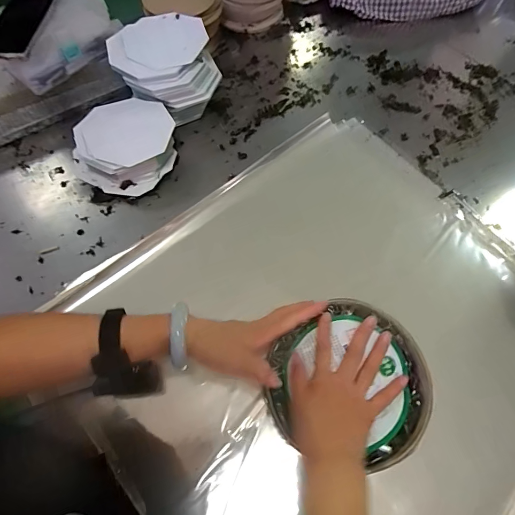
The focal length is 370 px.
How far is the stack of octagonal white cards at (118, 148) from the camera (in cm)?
62.7
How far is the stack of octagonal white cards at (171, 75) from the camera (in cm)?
66.3
